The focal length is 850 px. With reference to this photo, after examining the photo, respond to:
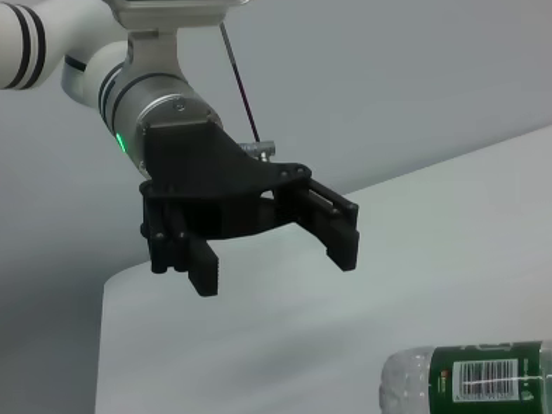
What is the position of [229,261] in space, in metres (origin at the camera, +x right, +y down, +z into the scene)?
(-0.045, 0.053, 0.818)

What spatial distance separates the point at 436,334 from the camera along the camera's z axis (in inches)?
22.85

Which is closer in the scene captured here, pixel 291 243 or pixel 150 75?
pixel 150 75

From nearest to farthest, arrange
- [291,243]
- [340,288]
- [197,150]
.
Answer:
[197,150]
[340,288]
[291,243]

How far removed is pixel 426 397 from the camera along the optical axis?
1.391 feet

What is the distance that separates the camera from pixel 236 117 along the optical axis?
2.903 ft

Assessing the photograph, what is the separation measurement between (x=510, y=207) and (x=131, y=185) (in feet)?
1.229

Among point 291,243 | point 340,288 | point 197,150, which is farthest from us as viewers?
point 291,243

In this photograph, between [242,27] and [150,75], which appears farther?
[242,27]

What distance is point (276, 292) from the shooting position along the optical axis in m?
0.720

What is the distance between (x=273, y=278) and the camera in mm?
748

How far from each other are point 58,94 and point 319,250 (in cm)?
30.0

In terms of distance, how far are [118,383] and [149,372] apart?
0.024 metres

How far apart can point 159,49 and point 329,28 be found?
1.156ft

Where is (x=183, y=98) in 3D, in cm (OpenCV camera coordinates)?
(-5.8, -6.8, 53.1)

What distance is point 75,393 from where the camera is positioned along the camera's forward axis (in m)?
0.929

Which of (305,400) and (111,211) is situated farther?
(111,211)

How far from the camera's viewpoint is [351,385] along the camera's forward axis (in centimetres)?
55.1

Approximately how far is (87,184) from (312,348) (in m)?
0.356

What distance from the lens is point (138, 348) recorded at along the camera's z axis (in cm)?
69.3

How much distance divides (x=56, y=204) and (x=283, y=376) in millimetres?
380

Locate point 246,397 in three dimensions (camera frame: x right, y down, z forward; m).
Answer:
(-0.020, 0.128, 0.572)

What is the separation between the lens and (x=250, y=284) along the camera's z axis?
0.752m
